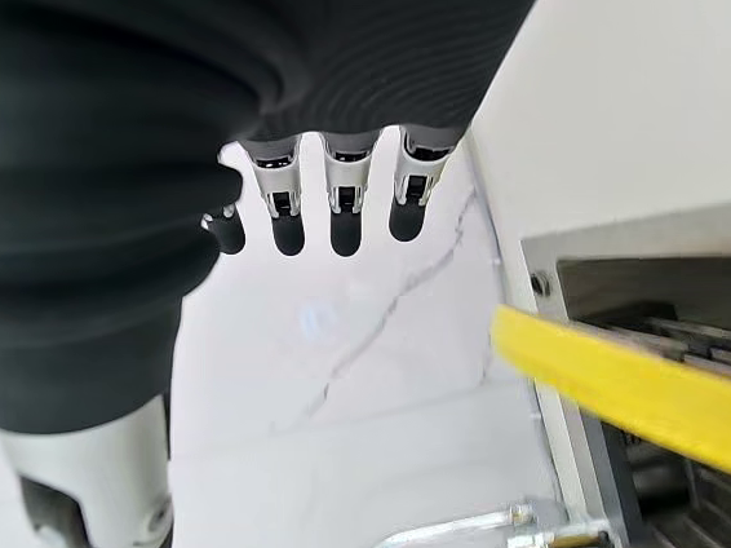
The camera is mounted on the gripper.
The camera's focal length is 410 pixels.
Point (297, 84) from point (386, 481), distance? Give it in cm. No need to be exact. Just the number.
62
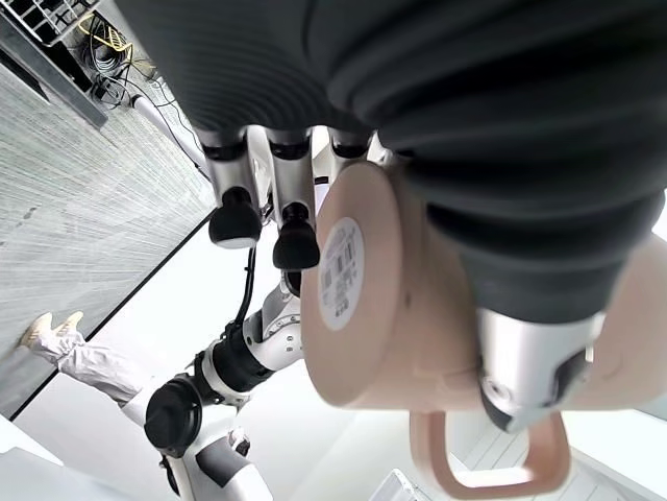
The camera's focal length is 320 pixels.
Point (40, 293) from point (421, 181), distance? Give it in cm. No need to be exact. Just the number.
203
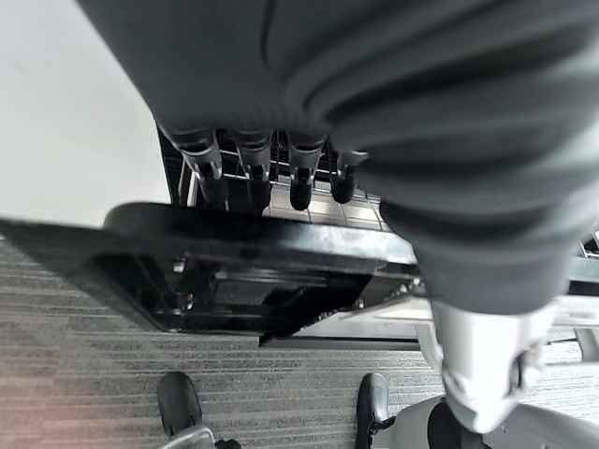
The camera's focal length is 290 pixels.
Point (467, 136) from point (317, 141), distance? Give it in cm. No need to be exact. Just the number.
10
